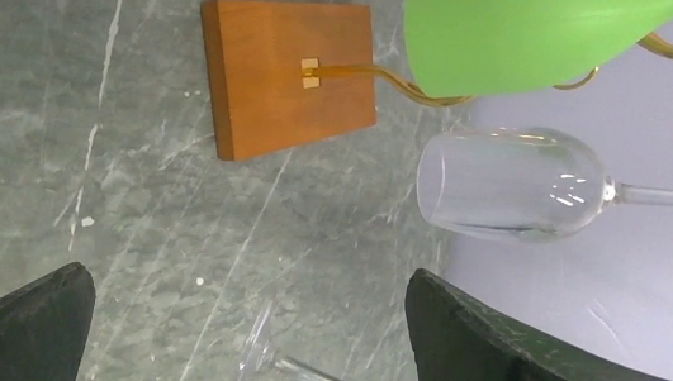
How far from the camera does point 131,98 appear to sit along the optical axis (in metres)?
0.358

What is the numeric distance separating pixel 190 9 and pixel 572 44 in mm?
258

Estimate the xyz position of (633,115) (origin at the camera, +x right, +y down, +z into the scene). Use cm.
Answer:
(39.4, -9.9, 78.7)

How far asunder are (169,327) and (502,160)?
0.261m

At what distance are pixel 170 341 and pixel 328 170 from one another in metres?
0.237

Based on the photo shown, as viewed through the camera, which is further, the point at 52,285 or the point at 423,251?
the point at 423,251

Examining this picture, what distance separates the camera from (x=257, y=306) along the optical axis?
0.479m

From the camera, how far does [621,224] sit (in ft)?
2.512

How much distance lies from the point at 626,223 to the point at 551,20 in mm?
584

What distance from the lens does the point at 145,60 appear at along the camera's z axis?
0.365 meters

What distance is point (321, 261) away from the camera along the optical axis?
0.555m

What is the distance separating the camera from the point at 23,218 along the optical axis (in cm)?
30.1

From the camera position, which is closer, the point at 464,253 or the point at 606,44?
the point at 606,44

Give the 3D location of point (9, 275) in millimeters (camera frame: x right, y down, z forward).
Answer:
(-191, 49, 296)

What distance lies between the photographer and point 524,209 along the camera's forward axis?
0.314m

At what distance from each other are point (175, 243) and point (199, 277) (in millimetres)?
38

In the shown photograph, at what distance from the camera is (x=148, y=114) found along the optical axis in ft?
1.216

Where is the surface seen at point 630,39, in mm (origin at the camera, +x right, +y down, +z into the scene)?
(135, -70, 272)

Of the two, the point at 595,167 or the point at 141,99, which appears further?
the point at 141,99

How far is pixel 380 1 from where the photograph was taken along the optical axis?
2.015 feet

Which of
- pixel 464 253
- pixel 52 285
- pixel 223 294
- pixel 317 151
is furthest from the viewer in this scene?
pixel 464 253

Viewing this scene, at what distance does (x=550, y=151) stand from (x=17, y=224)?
0.303m

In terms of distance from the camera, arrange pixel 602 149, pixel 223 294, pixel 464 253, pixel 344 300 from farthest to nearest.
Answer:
pixel 464 253, pixel 602 149, pixel 344 300, pixel 223 294
